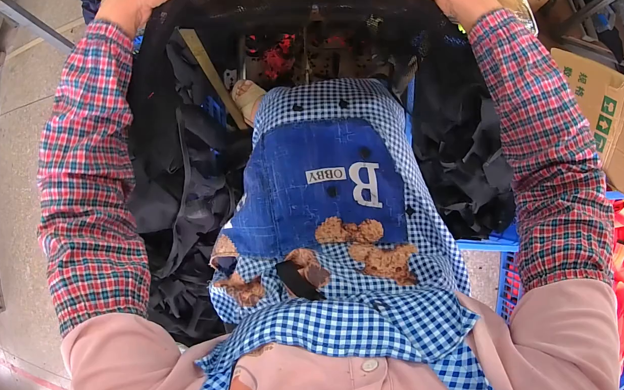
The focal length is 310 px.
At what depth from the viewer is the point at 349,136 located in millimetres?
418

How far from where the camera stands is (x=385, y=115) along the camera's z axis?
1.432 ft

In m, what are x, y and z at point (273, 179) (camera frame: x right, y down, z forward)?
(-0.051, -0.020, 0.415)

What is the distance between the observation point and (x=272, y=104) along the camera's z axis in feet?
1.472

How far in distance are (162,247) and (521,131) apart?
882 millimetres

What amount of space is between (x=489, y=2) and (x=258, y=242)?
405 mm

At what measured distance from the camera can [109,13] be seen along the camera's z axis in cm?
19.5

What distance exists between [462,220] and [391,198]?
0.495 m

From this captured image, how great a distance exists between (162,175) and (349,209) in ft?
1.700

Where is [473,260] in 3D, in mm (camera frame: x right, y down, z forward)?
(606, 248, 1039)

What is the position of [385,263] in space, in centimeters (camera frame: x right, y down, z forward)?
(9.9, 9.2, 40.1)

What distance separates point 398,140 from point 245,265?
0.288m

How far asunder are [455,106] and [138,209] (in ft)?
2.738

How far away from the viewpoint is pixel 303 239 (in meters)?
0.441

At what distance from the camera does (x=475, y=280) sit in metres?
1.042

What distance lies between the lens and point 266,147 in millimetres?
417

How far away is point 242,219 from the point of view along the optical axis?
1.419 ft

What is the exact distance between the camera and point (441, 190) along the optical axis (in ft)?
2.535
